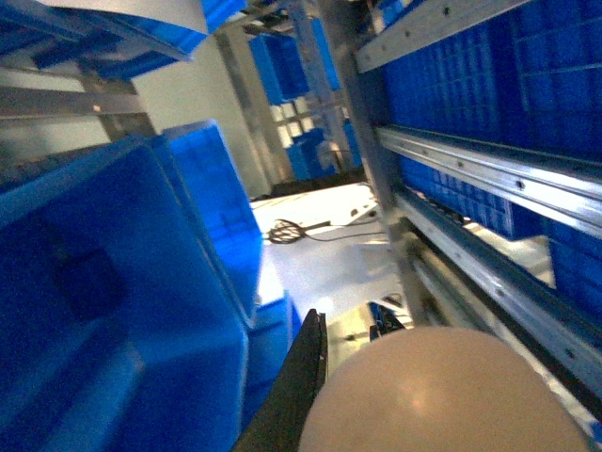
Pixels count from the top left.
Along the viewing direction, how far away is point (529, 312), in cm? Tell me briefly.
About 38.7 cm from the camera.
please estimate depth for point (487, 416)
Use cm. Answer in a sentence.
I'd estimate 6.4 cm.
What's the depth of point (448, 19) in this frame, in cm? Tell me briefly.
About 36.7 cm from the camera.
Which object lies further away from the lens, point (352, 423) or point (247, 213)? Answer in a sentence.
Point (247, 213), it's more distant.
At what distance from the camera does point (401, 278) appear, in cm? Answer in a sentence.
I'd say 92.1 cm.
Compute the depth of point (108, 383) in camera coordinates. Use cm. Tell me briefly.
Roughly 47.7 cm from the viewpoint.
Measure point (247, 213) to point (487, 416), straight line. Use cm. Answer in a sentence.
I'd say 86.8 cm.
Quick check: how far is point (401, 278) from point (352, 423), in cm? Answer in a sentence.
My estimate is 88.5 cm.
